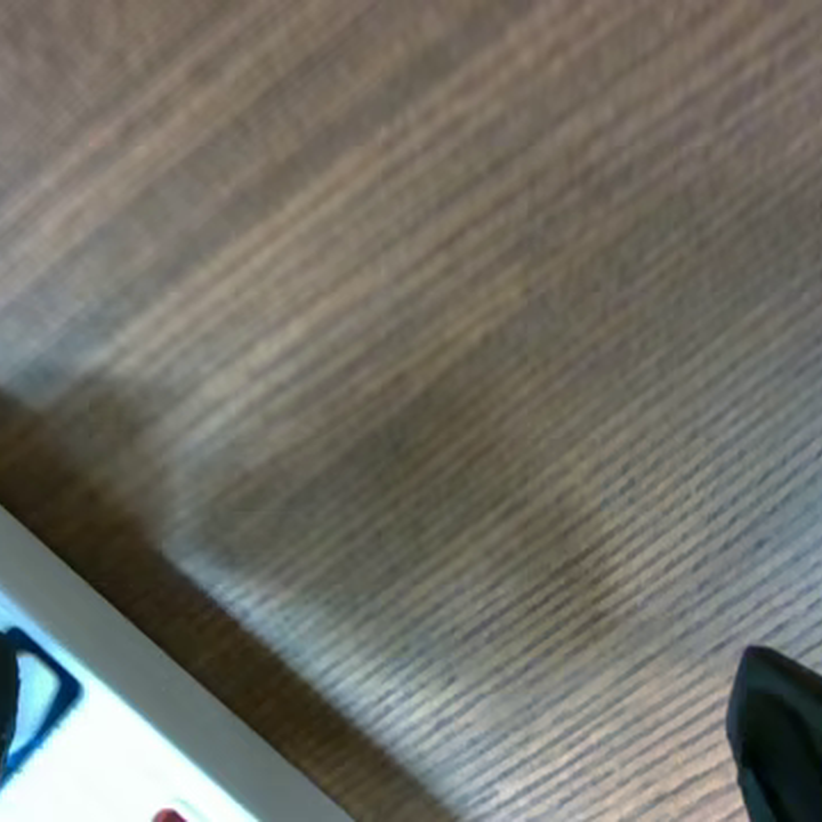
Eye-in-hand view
Query: Tool frame: the white power strip seen at (149, 752)'s up/down offset from the tool axis? Report lengths in millimetres.
Result: 19 mm down
Query: If you want to line up with the white power strip seen at (149, 752), is it a left or a right move?
Result: left
Query: How much does the wrist need to advance for the fingertips to be even with the white power strip seen at (149, 752)? Report lengths in millimetres.
Result: about 5 mm
